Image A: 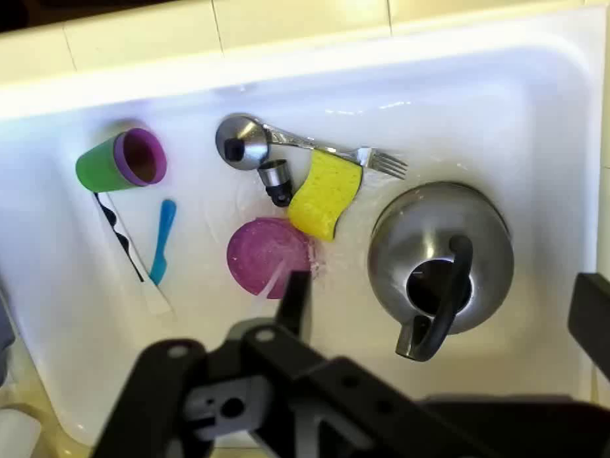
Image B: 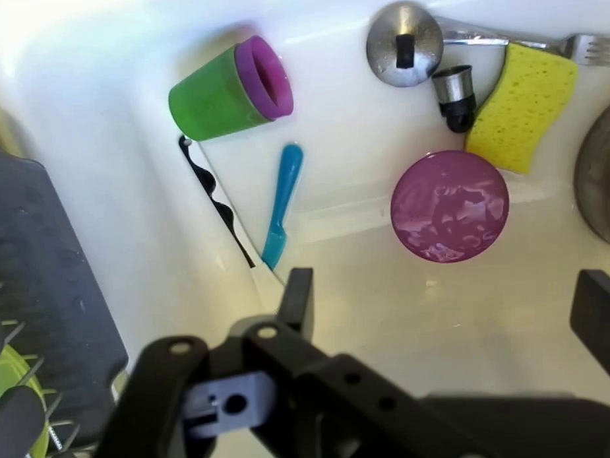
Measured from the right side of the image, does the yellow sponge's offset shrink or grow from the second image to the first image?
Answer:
Grow
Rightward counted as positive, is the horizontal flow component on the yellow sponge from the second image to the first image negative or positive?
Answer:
Negative
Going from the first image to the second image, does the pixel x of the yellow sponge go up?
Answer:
Yes
